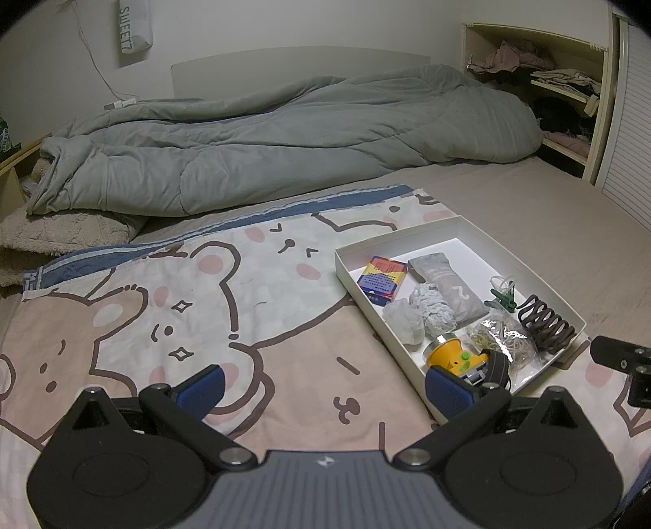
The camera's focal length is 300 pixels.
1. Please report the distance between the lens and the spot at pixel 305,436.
Depth: 30.4 cm.
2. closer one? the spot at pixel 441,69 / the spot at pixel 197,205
The spot at pixel 197,205.
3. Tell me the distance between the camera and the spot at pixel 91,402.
Looks like 7.0 cm.
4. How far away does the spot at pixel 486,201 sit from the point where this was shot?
Maybe 71.5 cm.
